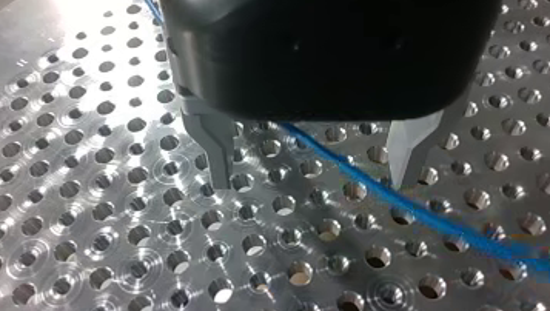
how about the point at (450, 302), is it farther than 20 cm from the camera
No.
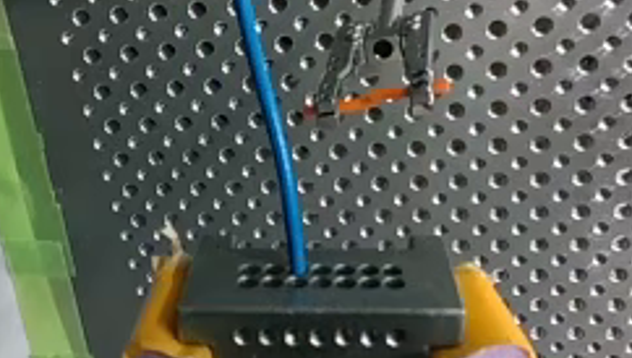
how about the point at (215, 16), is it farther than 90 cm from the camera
No.
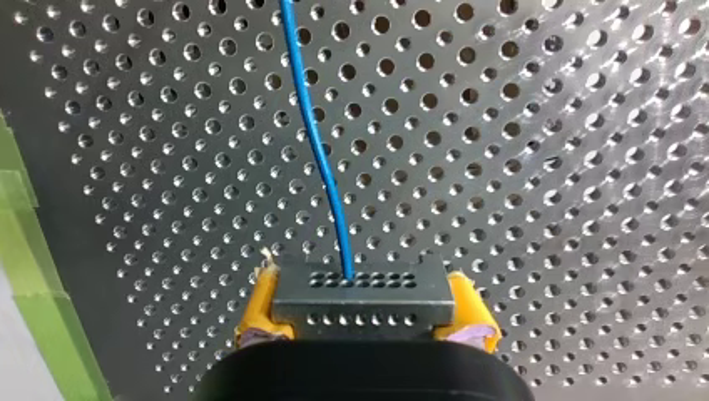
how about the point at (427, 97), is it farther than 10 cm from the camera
Yes.
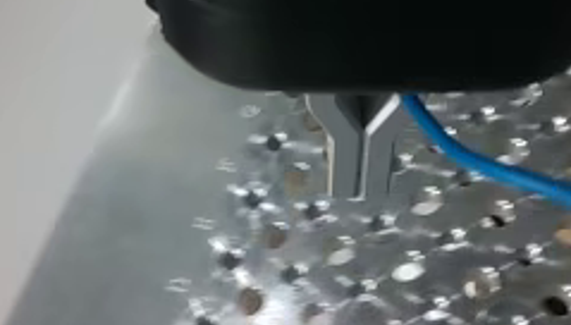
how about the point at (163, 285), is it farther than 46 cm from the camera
No.
